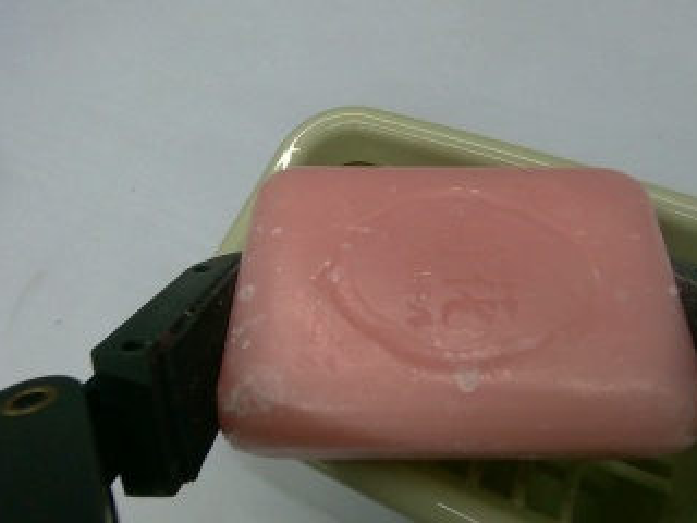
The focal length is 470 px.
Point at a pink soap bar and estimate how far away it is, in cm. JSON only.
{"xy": [458, 325], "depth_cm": 7.2}
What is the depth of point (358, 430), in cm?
6.7
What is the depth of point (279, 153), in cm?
12.4
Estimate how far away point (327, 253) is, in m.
0.078
